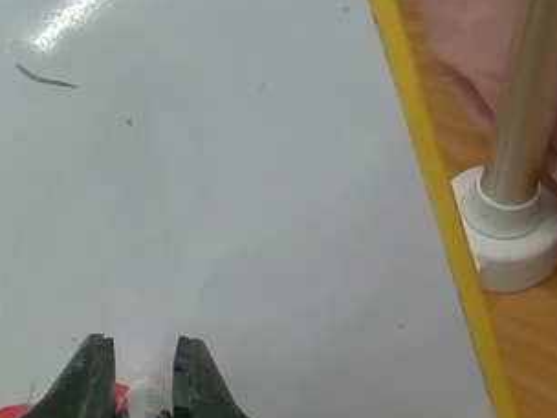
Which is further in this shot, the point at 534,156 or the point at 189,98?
the point at 534,156

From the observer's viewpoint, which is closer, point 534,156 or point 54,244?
point 54,244

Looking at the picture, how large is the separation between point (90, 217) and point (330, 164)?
0.188 ft

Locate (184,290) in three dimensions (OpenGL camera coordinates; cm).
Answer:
(-2.3, -1.9, -18.5)

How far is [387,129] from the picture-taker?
0.19 metres

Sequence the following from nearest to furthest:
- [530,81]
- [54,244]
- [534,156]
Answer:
[54,244] < [530,81] < [534,156]

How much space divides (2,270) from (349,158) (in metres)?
0.09

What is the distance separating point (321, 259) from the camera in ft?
0.63

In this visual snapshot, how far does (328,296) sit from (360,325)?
0.01 meters

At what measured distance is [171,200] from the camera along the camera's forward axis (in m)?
0.18

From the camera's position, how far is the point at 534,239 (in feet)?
1.20

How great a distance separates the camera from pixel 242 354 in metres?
0.19

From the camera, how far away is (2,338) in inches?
6.99

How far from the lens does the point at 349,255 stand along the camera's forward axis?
0.19 m

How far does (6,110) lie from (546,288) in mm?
283

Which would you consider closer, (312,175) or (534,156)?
(312,175)

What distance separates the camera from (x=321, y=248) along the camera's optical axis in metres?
0.19

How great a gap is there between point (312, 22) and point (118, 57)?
45 millimetres

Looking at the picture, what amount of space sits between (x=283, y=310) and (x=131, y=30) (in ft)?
0.24

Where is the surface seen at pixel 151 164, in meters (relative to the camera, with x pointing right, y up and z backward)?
(-0.030, 0.010, -0.180)

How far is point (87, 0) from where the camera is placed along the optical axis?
0.17 meters

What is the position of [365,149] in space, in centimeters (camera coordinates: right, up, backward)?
(2.0, 1.4, -18.9)

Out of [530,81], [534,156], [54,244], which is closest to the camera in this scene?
[54,244]
